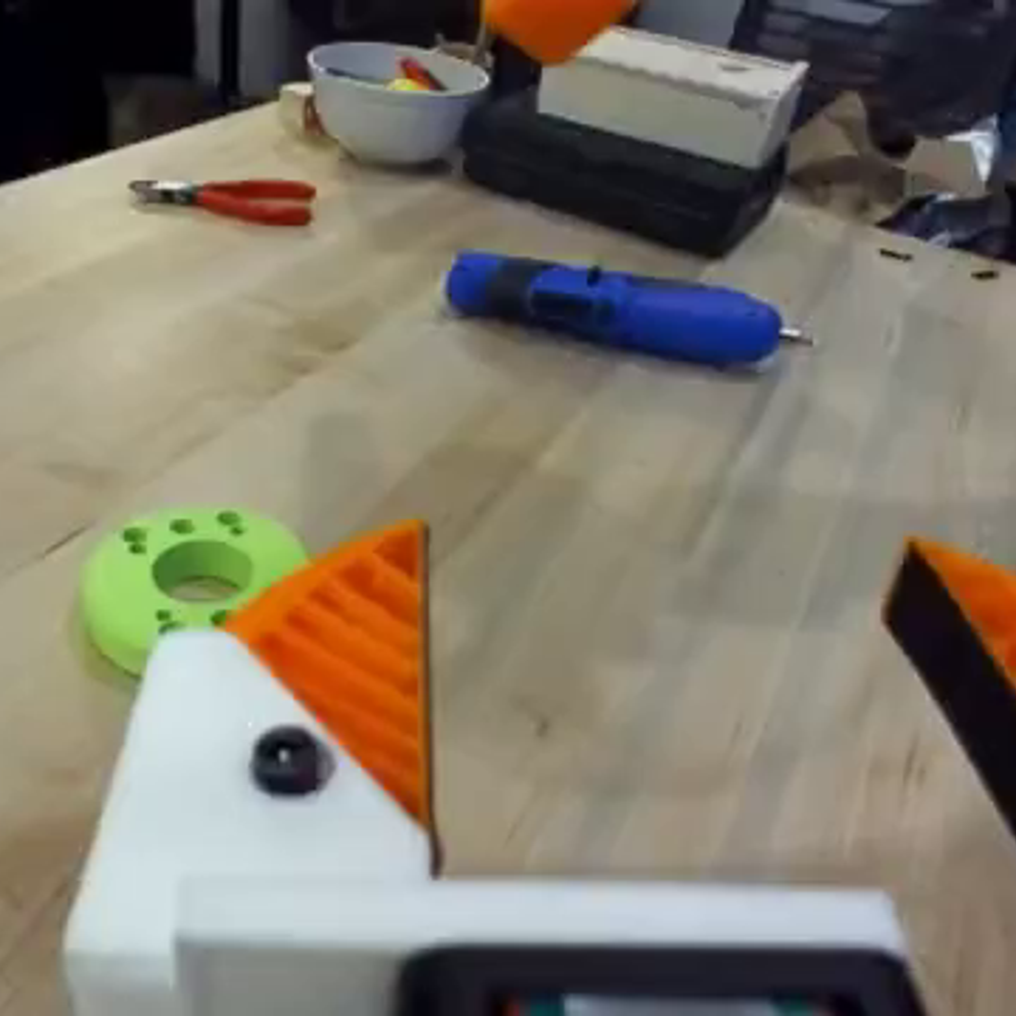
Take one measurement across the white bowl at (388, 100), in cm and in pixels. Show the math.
Real size ≈ 12.6 cm
Edge pixels: (314, 98), (468, 110)
Size in pixels = √((468 − 314)² + (110 − 98)²) = 154 px
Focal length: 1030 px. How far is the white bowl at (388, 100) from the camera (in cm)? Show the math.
Distance from the camera = focal length × real size / size in pixels = 1030 × 12.6 / 154 = 84.3 cm
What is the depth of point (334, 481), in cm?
49.0
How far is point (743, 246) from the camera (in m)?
0.818
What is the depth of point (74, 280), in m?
0.629
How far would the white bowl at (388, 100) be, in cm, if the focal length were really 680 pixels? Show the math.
Distance from the camera = focal length × real size / size in pixels = 680 × 12.6 / 154 = 55.6 cm
